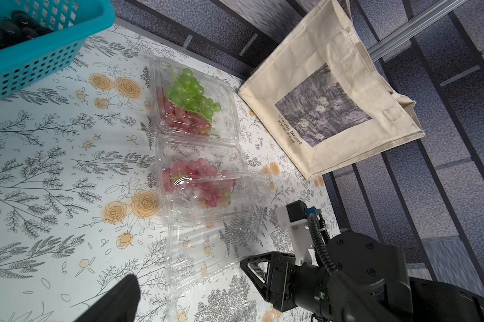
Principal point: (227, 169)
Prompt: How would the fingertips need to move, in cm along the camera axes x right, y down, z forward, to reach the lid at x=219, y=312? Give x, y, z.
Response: -1.9, 16.8, 22.7

